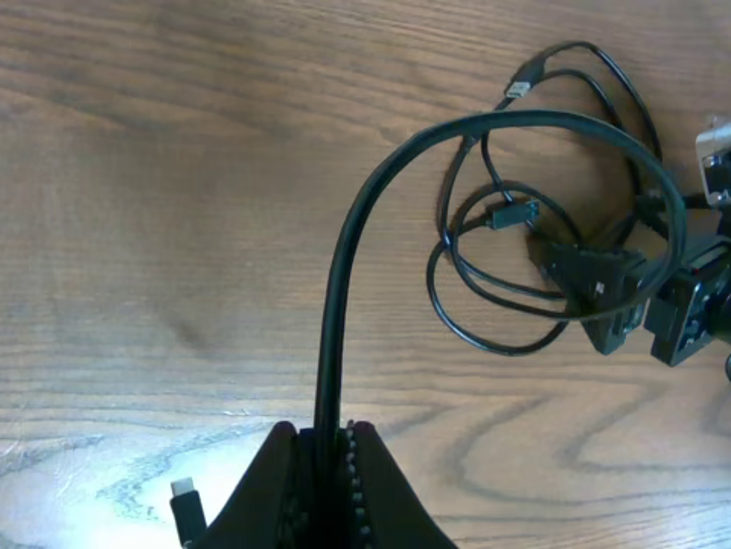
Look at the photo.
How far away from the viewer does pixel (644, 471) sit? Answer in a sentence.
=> The camera is separated from pixel (644, 471) by 0.398 metres.
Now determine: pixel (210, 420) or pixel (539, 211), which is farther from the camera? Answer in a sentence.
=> Comparing pixel (539, 211) and pixel (210, 420), the more distant object is pixel (539, 211).
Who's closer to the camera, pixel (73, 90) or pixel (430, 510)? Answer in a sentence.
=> In the comparison between pixel (73, 90) and pixel (430, 510), the closer to the camera is pixel (73, 90).
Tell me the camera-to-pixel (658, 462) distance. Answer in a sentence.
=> The range from the camera to pixel (658, 462) is 0.403 metres.
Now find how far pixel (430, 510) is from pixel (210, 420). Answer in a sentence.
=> Pixel (210, 420) and pixel (430, 510) are 0.159 metres apart.
